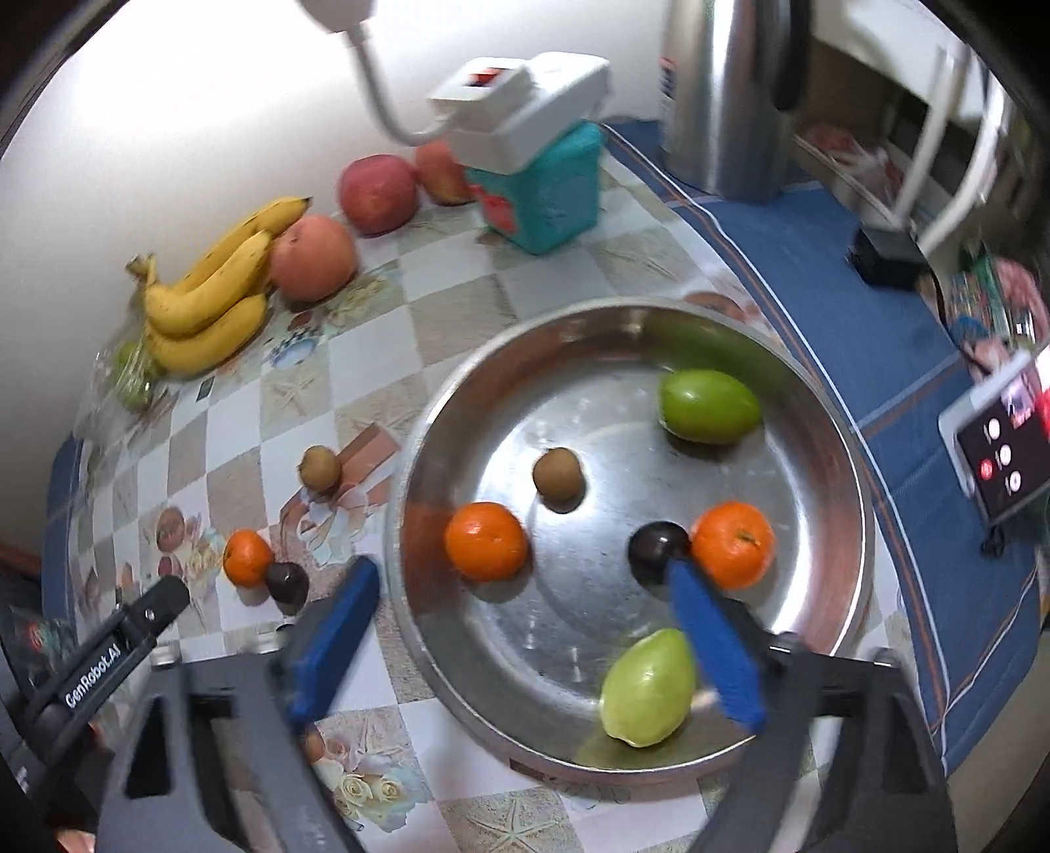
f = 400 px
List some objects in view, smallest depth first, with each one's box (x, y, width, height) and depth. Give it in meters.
- green oval fruit: [599, 629, 97, 118]; 0.132 m
- dark purple fruit: [627, 521, 63, 62]; 0.163 m
- green oval fruit: [660, 369, 101, 76]; 0.173 m
- brown longan: [532, 447, 53, 57]; 0.182 m
- dark purple fruit: [265, 562, 44, 51]; 0.188 m
- round metal tray: [385, 299, 488, 485]; 0.213 m
- teal plastic box: [466, 121, 138, 134]; 0.219 m
- red apple: [270, 214, 88, 88]; 0.242 m
- yellow banana: [171, 197, 140, 97]; 0.254 m
- red apple: [338, 155, 81, 81]; 0.262 m
- yellow banana: [145, 295, 122, 82]; 0.265 m
- red apple: [415, 140, 58, 65]; 0.268 m

